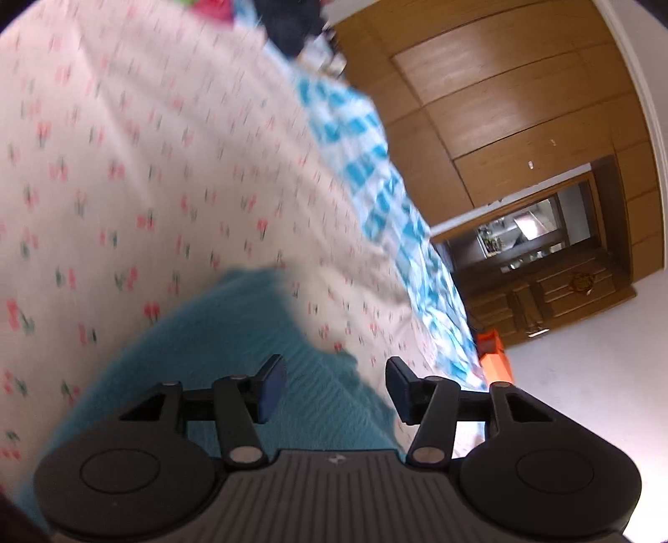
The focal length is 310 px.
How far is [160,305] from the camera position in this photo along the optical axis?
0.17 metres

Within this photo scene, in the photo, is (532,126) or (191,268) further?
(532,126)

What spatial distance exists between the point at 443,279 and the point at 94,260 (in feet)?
3.42

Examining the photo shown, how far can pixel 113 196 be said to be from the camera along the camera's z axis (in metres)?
0.16

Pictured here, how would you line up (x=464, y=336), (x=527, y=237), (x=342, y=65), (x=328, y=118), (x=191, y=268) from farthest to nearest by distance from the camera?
(x=527, y=237) → (x=464, y=336) → (x=342, y=65) → (x=328, y=118) → (x=191, y=268)

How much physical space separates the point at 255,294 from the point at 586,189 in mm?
3379

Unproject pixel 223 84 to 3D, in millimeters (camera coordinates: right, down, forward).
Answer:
(-135, -243, 292)

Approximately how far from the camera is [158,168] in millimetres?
192

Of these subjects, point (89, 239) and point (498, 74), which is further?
point (498, 74)

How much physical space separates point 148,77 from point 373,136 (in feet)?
2.58

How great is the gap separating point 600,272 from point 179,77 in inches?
131.33

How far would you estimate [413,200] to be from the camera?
2144 millimetres

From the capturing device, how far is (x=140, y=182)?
17.6 cm

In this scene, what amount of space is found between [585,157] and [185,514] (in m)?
2.56

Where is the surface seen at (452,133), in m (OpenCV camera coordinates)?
(0.777, -1.049, 1.797)

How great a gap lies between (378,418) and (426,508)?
30.7cm

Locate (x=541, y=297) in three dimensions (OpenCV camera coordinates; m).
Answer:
(1.916, 0.070, 2.457)

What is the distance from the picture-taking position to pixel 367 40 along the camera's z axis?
1570mm

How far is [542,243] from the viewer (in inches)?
136.61

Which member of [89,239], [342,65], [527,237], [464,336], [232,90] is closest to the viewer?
[89,239]

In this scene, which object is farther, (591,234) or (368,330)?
(591,234)

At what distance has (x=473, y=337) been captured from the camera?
133.4 cm

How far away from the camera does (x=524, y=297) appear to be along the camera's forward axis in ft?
8.53
